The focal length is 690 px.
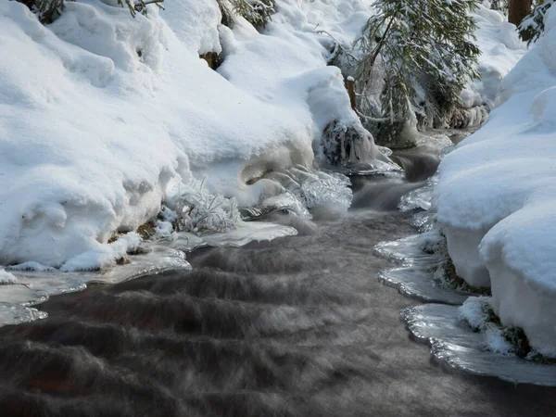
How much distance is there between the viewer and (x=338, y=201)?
8.78 m

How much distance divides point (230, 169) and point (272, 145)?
0.98 metres

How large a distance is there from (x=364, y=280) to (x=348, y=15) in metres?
12.4

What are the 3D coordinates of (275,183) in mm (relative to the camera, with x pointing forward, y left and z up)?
(8406, 28, 310)

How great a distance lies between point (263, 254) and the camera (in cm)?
623

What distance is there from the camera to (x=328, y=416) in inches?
133

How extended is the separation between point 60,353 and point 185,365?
0.70m

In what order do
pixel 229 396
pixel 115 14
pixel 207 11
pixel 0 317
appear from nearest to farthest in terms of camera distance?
pixel 229 396, pixel 0 317, pixel 115 14, pixel 207 11

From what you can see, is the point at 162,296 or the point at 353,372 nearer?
the point at 353,372

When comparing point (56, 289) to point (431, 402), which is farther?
point (56, 289)

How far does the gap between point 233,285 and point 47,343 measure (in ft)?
5.36

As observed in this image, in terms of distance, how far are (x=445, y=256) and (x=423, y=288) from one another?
1.84 ft

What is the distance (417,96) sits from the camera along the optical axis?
13711mm

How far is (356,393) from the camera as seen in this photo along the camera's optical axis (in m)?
3.64

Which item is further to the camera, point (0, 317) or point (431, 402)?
point (0, 317)

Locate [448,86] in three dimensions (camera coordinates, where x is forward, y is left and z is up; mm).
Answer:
(13508, -3323, 2382)

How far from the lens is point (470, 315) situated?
4.46 metres

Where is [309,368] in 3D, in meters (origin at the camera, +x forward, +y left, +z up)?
(3.90, -0.18, -0.90)

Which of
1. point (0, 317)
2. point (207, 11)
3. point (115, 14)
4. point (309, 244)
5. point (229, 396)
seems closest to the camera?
point (229, 396)

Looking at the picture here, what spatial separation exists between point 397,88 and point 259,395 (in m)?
9.06

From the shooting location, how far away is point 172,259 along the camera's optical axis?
229 inches

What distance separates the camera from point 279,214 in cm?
782

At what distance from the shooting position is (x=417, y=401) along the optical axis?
3.57m
